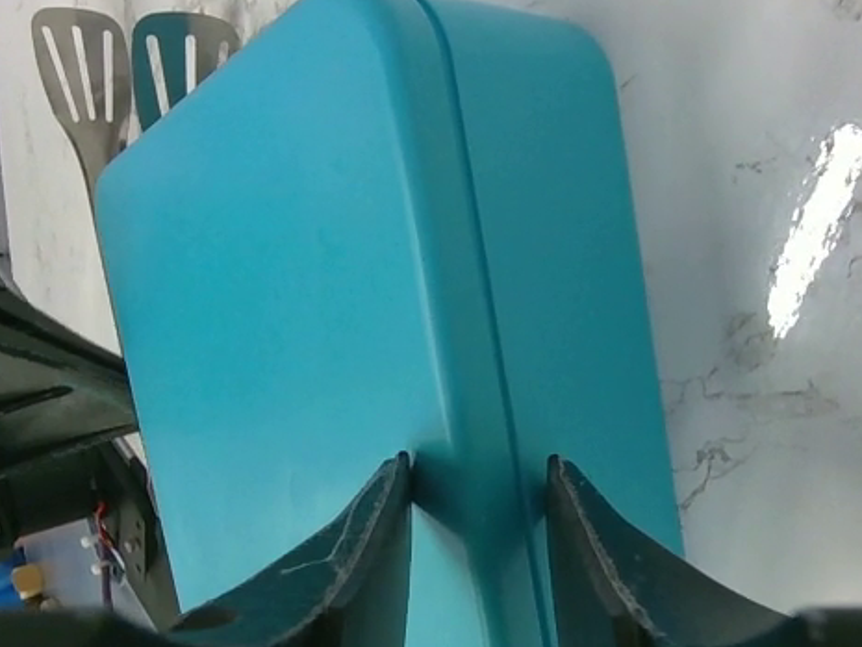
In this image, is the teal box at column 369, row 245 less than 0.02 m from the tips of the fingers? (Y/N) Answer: N.
